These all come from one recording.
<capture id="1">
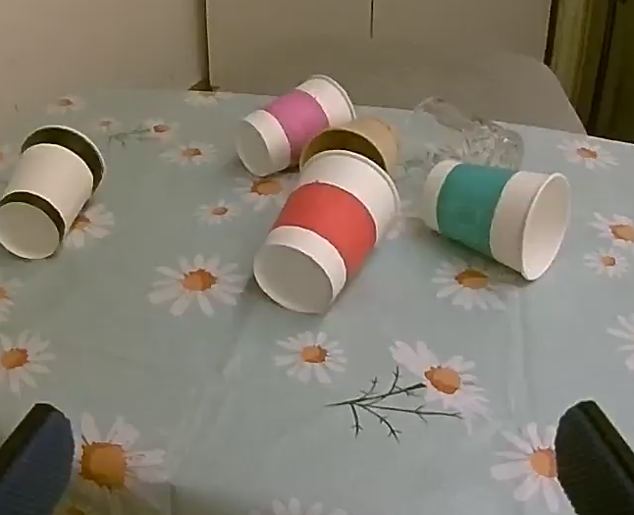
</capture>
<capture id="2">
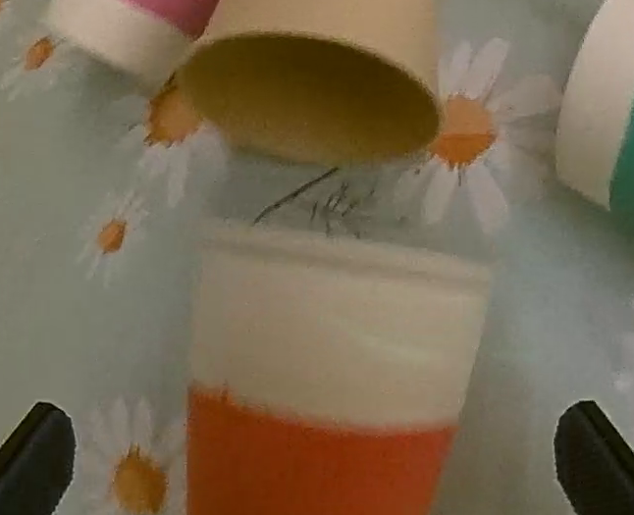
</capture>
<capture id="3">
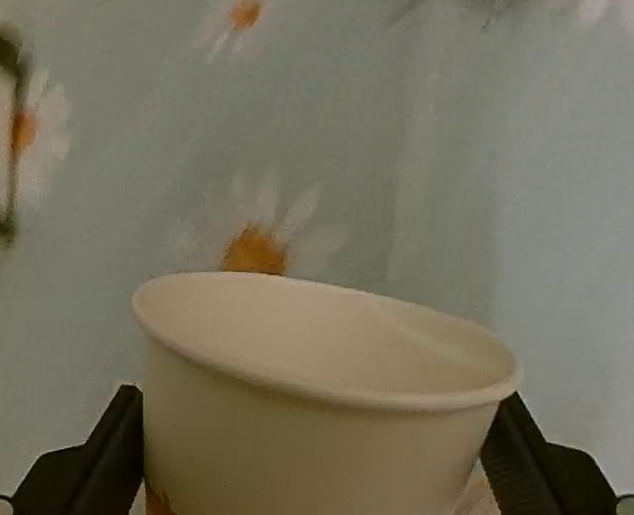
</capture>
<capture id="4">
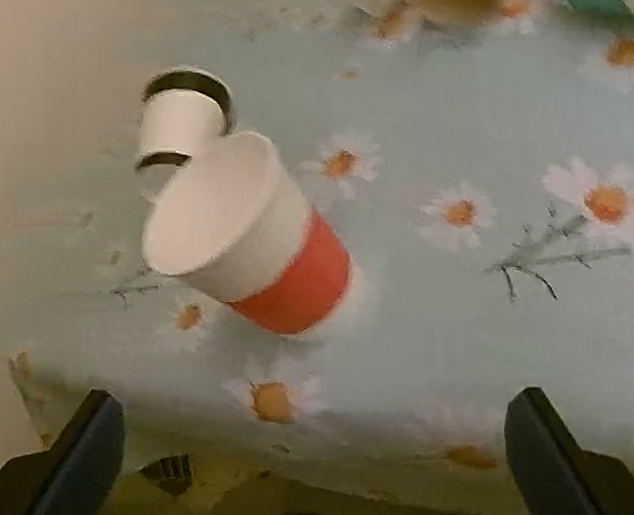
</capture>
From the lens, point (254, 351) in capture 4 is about 32 cm away.
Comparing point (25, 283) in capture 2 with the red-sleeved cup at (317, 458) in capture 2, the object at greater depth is point (25, 283) in capture 2.
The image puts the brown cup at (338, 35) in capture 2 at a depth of 12 cm.
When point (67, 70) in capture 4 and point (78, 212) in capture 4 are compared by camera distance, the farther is point (67, 70) in capture 4.
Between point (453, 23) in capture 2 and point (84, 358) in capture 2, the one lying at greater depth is point (84, 358) in capture 2.
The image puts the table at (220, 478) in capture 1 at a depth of 27 cm.
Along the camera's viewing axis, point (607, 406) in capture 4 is 20 cm out.
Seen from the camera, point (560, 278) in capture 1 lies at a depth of 40 cm.
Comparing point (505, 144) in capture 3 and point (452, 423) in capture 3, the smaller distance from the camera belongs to point (452, 423) in capture 3.
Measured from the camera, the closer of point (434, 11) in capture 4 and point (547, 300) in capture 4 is point (547, 300) in capture 4.
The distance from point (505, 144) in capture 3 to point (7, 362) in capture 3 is 21 cm.
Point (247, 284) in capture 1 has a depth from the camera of 40 cm.
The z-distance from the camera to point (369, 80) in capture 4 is 40 cm.
